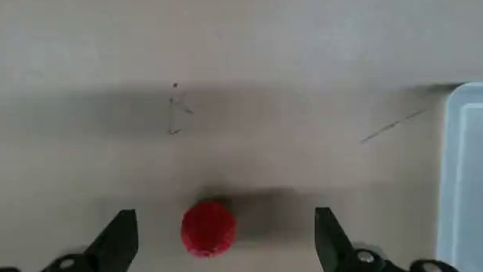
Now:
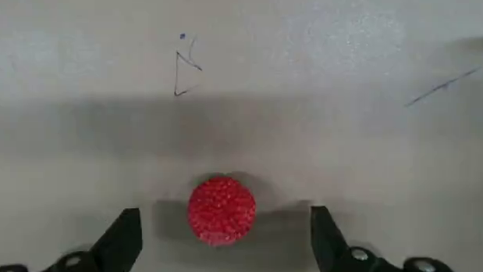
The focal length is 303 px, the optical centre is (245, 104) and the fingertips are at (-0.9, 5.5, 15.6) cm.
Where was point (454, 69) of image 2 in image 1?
[401, 111]
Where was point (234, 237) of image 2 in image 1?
[218, 251]
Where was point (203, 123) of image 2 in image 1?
[193, 156]
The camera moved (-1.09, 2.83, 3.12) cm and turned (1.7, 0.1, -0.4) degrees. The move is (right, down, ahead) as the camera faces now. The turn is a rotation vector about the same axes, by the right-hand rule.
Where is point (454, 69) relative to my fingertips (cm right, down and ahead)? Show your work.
Same point in image 1: (401, 111)
Lens distortion: small
With the camera's turn undone = (401, 111) rotated by (-1.7, -0.1, 0.4) degrees = (400, 121)
Disparity in x = 400 - 454 = -54 px
Pixels from centre = 400 - 245 = 155 px
Depth = (focal length * move right - pixels from centre * move ahead) / disparity = (303 * (-1.09) - 155 * 3.12) / (-54) = (-330.27 - 483.6) / (-54) = -813.87 / (-54) = 15.1 cm
Right of the camera = (x - centre x) * depth / focal length = (454 - 245) * 15.1 / 303 = 10.4 cm
Down from the camera = (y - centre y) * depth / focal length = (69 - 104) * 15.1 / 303 = -1.7 cm
Offset = (right, down, depth) - fingertips = (10.4, -1.7, 15.1) - (-0.9, 5.5, 15.6) = (11.3, -7.2, -0.5) cm
Between the fingers? no
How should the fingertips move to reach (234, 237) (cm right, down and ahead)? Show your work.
Same point in image 1: (218, 251)
Lens distortion: small
With the camera's turn undone = (218, 251) rotated by (-1.7, -0.1, 0.4) degrees = (216, 262)
Disparity in y = 262 - 237 = 25 px
Pixels from centre = 262 - 104 = 158 px
Depth = (focal length * move down - pixels from centre * move ahead) / disparity = (303 * 2.83 - 158 * 3.12) / 25 = (857.49 - 492.96) / 25 = 364.53 / 25 = 14.6 cm
Right of the camera = (x - centre x) * depth / focal length = (234 - 245) * 14.6 / 303 = -0.5 cm
Down from the camera = (y - centre y) * depth / focal length = (237 - 104) * 14.6 / 303 = 6.4 cm
Offset = (right, down, depth) - fingertips = (-0.5, 6.4, 14.6) - (-0.9, 5.5, 15.6) = (0.4, 0.9, -1.0) cm
Between the fingers? yes
